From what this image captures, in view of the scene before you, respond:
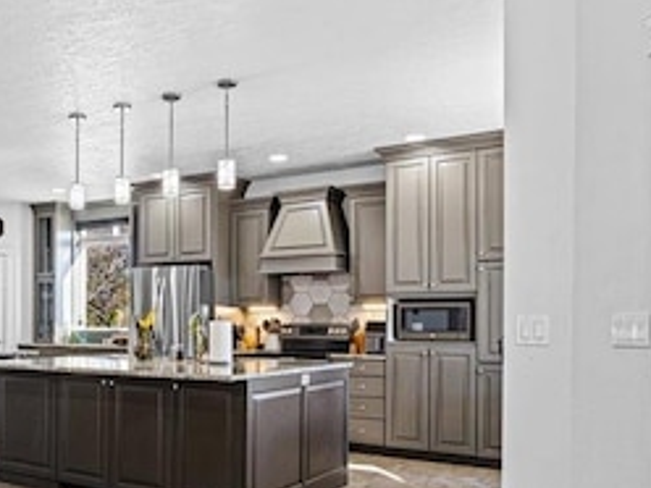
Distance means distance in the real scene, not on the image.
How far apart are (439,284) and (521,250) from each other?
3.55m

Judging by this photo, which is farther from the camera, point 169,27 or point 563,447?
point 169,27

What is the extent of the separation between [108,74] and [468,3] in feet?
6.81

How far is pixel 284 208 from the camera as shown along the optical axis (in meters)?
7.59

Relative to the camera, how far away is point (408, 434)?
6692 mm

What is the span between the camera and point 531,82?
3.21m

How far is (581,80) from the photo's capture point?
3.10 m

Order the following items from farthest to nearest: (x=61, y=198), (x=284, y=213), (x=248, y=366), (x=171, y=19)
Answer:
(x=61, y=198), (x=284, y=213), (x=248, y=366), (x=171, y=19)

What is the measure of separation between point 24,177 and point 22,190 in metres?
0.82

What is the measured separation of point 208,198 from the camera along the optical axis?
7.83 m

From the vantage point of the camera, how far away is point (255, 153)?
280 inches

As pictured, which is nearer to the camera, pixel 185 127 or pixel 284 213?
pixel 185 127

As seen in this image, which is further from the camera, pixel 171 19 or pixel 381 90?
pixel 381 90

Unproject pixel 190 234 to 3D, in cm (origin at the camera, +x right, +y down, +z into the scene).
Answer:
(-140, -9, 785)

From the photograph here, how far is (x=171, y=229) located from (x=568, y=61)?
17.7ft

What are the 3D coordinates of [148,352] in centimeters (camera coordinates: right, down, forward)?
(-135, 82, 570)

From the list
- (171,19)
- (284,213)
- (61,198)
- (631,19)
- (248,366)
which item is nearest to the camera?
(631,19)

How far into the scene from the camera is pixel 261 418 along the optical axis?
13.8 feet

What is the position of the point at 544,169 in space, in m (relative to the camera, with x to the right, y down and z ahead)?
(0.76, -0.25, 3.13)

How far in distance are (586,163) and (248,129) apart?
3.63 meters

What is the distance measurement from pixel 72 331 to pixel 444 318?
488cm

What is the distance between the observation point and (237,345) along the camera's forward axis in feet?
26.1

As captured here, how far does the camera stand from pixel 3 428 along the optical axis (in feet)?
16.0
